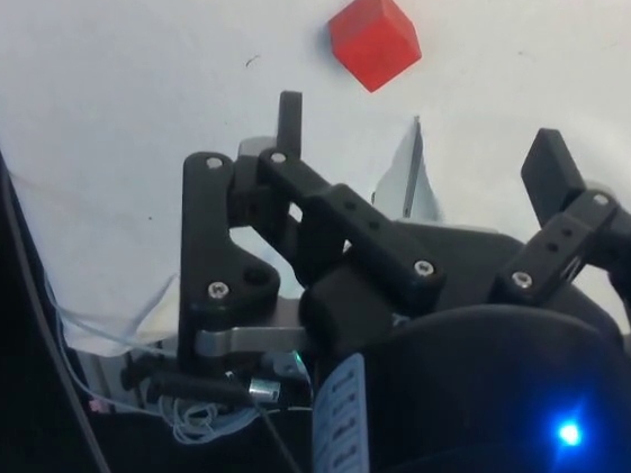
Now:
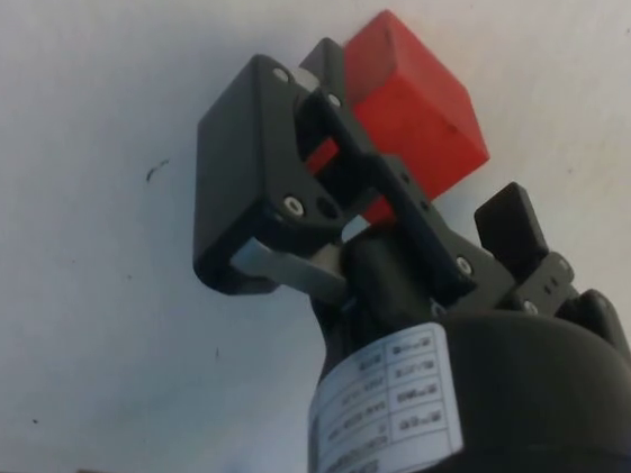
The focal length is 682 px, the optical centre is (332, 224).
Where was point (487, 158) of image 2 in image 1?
[420, 57]
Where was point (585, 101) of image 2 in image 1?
[470, 32]
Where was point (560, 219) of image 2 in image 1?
[459, 96]
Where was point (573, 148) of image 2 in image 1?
[465, 57]
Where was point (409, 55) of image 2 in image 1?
[388, 5]
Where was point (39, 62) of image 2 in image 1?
[205, 1]
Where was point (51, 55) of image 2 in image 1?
out of view
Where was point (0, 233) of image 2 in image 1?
[162, 94]
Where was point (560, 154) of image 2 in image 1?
[459, 60]
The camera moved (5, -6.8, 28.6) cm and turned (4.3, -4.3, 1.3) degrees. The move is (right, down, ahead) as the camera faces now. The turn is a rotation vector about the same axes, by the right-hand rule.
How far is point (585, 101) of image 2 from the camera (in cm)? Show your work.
Same point in image 1: (470, 32)
Lens distortion: small
With the camera's turn undone = (470, 32) rotated by (-4.3, 4.3, -1.3) degrees = (517, 80)
Disparity in x = 517 - 585 = -68 px
Pixels from centre = 517 - 332 = 185 px
Depth = (focal length · move right - pixels from centre · move ahead) / disparity = (682 · 5 - 185 · 28.6) / (-68) = (3410 - 5291) / (-68) = -1881 / (-68) = 27.7 cm
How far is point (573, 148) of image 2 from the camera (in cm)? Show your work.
Same point in image 1: (465, 57)
Lens distortion: small
With the camera's turn undone = (465, 57) rotated by (-4.3, 4.3, -1.3) degrees = (513, 104)
Disparity in x = 513 - 573 = -60 px
Pixels from centre = 513 - 332 = 181 px
Depth = (focal length · move right - pixels from centre · move ahead) / disparity = (682 · 5 - 181 · 28.6) / (-60) = (3410 - 5176.6) / (-60) = -1766.6 / (-60) = 29.4 cm
